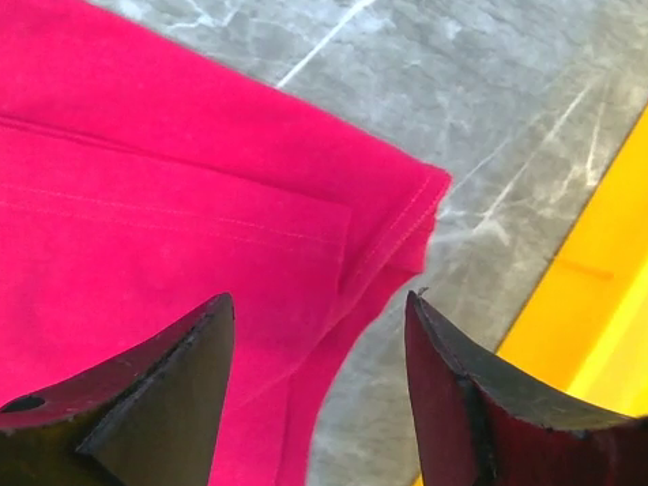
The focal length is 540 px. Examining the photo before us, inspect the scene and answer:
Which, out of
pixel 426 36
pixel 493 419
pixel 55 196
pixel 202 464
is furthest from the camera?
pixel 426 36

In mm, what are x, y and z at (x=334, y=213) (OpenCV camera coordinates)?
(4, -13, 225)

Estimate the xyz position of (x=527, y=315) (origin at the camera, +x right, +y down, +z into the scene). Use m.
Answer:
(0.108, 0.038, 0.282)

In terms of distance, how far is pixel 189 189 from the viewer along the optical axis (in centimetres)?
20.4

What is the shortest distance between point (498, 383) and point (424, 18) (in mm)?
192

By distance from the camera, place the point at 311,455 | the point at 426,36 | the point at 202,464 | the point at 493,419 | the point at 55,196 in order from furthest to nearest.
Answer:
1. the point at 311,455
2. the point at 426,36
3. the point at 55,196
4. the point at 202,464
5. the point at 493,419

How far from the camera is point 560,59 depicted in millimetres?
265

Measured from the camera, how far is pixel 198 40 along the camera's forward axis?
20.3 centimetres

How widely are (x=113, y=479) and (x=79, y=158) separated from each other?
0.473ft

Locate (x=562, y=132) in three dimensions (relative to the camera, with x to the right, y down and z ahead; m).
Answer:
(0.124, -0.057, 0.275)

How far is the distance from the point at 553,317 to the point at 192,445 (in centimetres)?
20.9

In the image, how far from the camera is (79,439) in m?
0.063

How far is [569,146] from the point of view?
0.278m

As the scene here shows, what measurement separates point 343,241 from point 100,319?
0.329ft

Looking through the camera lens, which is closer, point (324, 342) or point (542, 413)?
point (542, 413)

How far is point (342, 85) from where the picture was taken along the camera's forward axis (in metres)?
0.227

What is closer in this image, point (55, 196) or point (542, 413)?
point (542, 413)

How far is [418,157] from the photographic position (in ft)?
0.812

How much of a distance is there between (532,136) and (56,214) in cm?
22.0

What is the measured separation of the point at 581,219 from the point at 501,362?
219 mm

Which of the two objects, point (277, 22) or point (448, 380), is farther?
point (277, 22)

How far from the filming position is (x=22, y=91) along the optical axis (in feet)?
0.589

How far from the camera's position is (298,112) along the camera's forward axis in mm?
212
